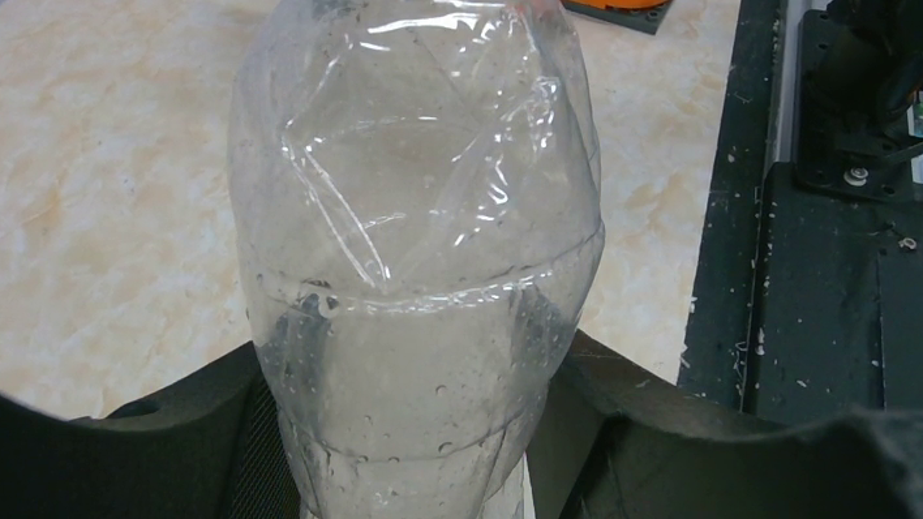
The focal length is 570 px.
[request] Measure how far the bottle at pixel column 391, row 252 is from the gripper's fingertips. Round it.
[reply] Close to 8 centimetres.
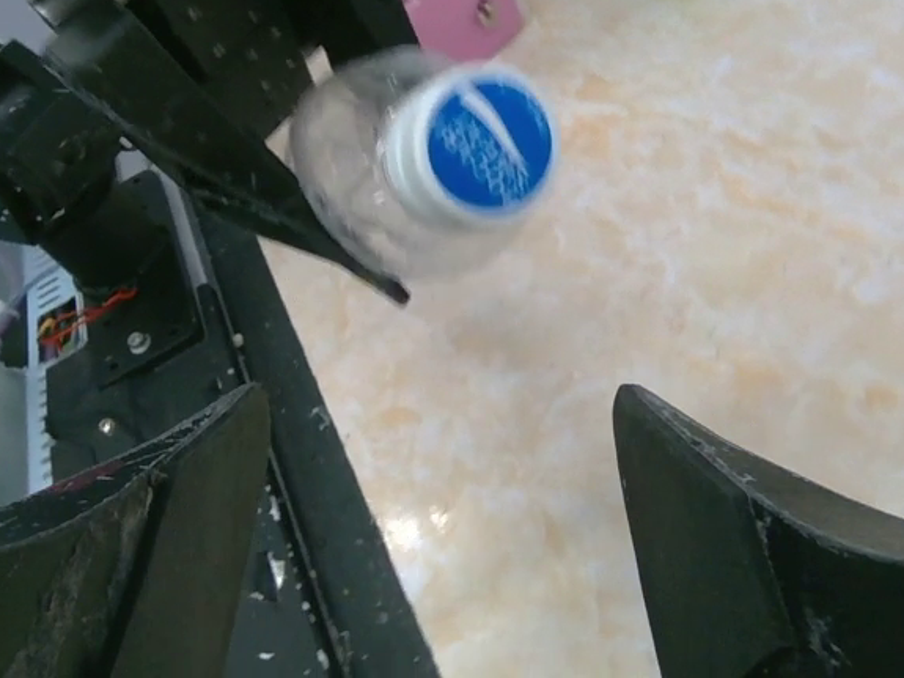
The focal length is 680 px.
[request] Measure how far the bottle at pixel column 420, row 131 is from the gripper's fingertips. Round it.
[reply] Close to 6 centimetres.
